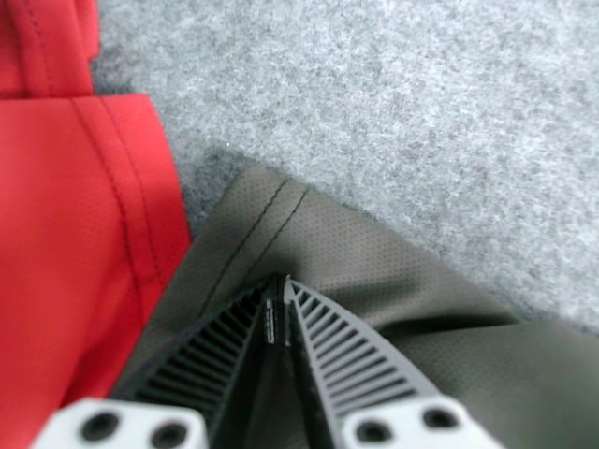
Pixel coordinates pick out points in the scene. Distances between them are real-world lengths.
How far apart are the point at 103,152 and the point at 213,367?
0.07 meters

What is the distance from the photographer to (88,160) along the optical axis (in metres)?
0.12

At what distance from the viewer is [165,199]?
13.6cm

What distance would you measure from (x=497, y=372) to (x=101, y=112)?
0.488 feet

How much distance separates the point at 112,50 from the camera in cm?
14.1

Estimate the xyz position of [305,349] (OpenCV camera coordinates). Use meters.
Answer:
(0.003, 0.029, 0.095)

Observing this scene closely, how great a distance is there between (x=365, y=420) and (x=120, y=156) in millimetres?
101

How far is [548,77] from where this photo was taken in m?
0.16

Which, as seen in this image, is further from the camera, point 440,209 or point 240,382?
point 440,209

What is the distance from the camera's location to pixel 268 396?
0.13 m

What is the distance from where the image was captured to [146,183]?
0.13m

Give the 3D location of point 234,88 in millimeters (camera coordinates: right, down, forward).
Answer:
(-20, -46, 146)

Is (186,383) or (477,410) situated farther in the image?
(477,410)

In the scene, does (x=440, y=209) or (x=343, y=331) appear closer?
(x=343, y=331)

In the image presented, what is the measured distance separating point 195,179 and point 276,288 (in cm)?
5.0

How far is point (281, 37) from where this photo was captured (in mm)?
147

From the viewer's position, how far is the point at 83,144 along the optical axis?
0.405ft

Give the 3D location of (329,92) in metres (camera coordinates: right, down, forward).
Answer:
(0.014, -0.046, 0.150)

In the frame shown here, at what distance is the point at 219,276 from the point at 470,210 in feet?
0.31

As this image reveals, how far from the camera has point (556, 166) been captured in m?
0.16
